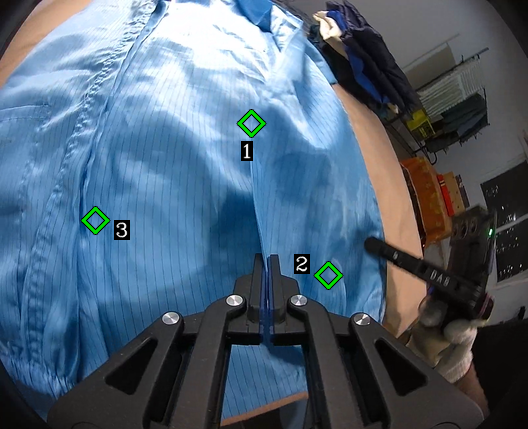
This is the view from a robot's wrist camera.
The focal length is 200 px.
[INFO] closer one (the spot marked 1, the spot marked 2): spot marked 2
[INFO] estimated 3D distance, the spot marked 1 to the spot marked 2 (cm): 13.8
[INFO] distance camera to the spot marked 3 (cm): 8.3
